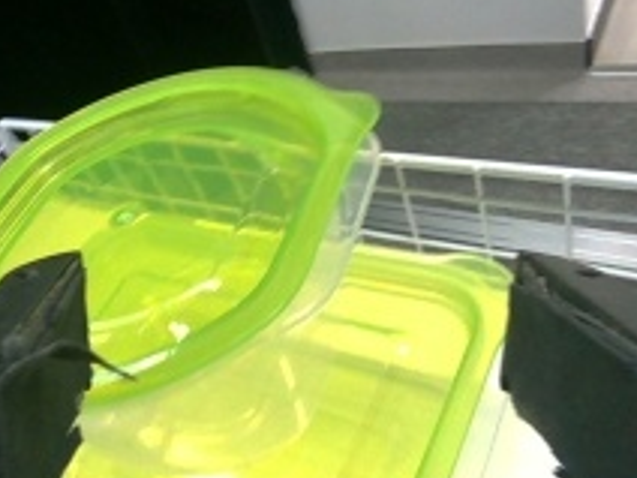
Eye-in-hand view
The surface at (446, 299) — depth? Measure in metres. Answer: 0.18
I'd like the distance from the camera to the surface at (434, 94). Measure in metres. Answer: 1.75
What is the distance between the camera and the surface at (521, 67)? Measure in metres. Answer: 1.75
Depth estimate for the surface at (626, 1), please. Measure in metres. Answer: 1.81
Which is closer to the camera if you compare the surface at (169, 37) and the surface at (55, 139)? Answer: surface at (55, 139)
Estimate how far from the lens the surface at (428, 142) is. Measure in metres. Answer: 1.63
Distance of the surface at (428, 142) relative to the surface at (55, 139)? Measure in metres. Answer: 1.50
